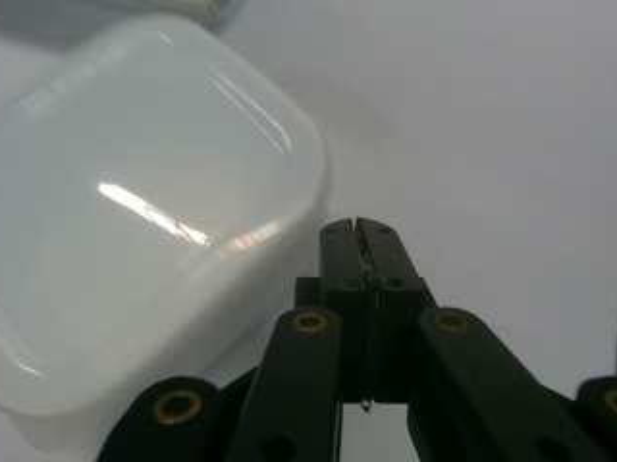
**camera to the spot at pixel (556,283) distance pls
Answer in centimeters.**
17.5 cm from the camera.

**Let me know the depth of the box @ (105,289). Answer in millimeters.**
Close to 188 mm.

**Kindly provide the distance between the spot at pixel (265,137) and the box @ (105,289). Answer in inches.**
roughly 4.0 in

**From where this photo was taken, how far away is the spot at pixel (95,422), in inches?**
The depth is 6.8 in.

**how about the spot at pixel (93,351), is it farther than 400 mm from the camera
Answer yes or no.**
No

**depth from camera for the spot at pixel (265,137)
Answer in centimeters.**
20.3 cm.

